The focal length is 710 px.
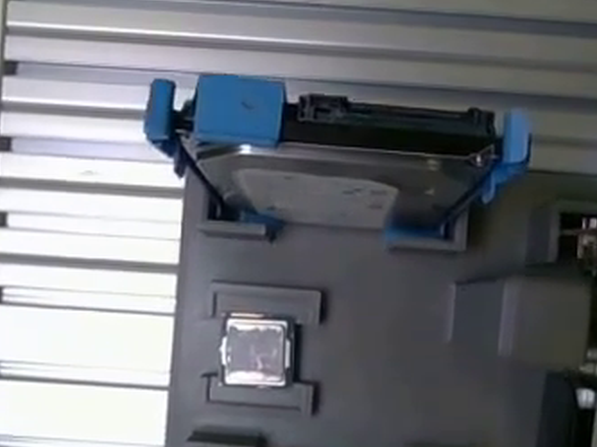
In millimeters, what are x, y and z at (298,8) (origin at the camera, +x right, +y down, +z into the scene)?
(0, -112, 388)

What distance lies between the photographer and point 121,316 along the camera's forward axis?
1.221ft

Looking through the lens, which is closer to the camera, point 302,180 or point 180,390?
point 302,180

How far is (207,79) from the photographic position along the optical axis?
0.222 metres

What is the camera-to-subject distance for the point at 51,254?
378 millimetres

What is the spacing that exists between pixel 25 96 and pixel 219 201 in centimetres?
13.6

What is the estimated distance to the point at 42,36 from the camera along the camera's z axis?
392 mm

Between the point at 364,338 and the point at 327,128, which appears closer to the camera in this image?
the point at 327,128

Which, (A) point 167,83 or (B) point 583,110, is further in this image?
(B) point 583,110

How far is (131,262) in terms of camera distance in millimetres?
375

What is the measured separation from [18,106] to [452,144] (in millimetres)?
259

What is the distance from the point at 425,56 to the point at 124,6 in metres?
0.161

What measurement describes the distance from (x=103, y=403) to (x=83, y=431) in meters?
0.019

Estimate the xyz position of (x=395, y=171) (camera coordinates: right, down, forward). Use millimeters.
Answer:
(31, -16, 231)

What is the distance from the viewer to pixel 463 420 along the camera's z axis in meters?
0.353

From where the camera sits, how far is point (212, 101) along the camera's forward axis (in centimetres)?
22.0

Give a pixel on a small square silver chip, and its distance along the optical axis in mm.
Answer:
[255,349], 350 mm

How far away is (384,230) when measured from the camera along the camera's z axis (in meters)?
0.356
